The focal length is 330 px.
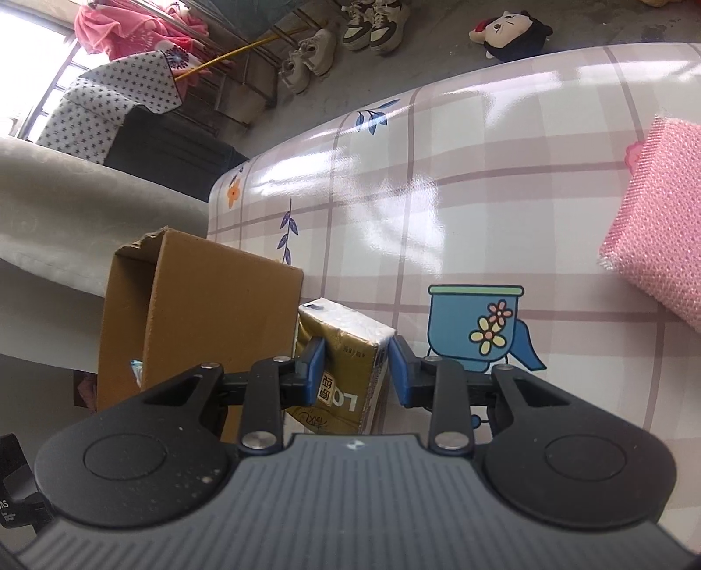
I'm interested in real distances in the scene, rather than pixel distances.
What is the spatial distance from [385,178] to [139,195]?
0.709 m

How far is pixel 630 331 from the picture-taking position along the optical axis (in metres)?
0.108

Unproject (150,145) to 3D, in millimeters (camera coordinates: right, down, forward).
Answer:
(-628, -374, 808)

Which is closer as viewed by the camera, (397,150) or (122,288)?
(397,150)

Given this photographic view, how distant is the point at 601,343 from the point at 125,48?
1.705 m

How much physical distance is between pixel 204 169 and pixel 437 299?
1028mm

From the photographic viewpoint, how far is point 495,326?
15.1cm

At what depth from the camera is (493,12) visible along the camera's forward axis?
0.667 metres

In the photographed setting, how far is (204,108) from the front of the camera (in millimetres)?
1267

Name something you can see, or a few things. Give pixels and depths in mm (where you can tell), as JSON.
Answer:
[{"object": "black plush", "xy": [510, 31], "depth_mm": 527}, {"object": "pink sponge cloth", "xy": [656, 228]}, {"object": "box", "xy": [219, 316], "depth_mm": 205}, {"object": "table", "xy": [482, 175], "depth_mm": 172}]

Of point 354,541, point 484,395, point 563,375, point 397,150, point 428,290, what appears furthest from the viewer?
point 397,150

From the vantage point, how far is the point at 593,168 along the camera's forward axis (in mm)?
131

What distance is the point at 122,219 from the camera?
638 millimetres

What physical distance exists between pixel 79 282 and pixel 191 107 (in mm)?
1066

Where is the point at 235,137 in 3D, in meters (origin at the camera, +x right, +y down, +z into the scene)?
(-0.558, -0.607, 1.361)

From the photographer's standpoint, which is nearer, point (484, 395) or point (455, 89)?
point (484, 395)

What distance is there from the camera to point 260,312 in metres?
0.231

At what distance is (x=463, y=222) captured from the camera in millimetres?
175
